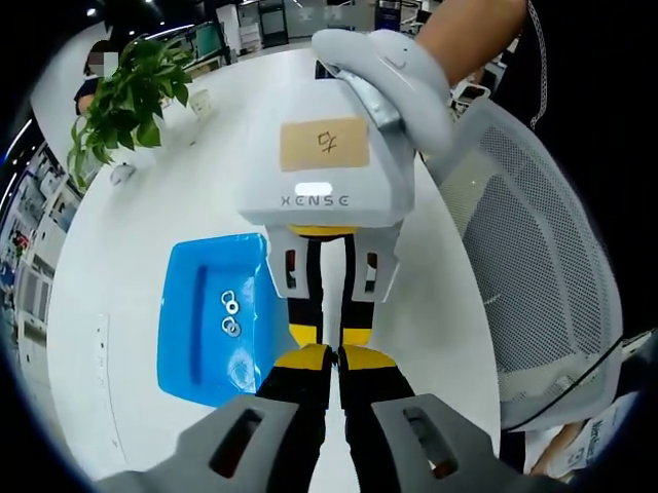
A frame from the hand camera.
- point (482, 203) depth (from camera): 11 in.
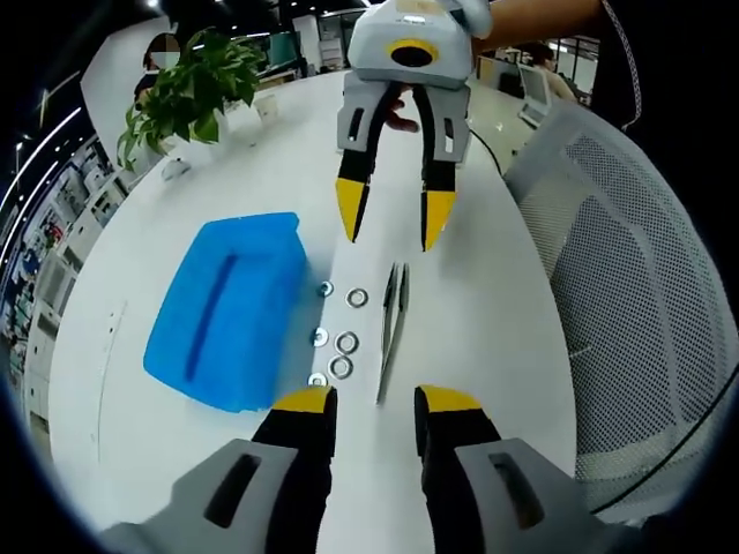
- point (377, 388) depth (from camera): 7 in.
